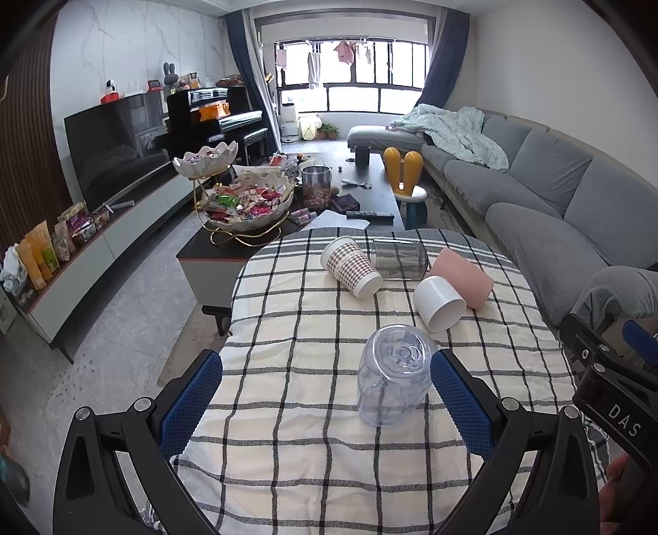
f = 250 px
The picture puts the spot at (x=178, y=99) at a depth of 1.57 m.
As far as I can tell, the spot at (x=509, y=296) is 0.40 m from the camera.
The camera's distance to the spot at (x=505, y=174) comes out to 1.37 m.
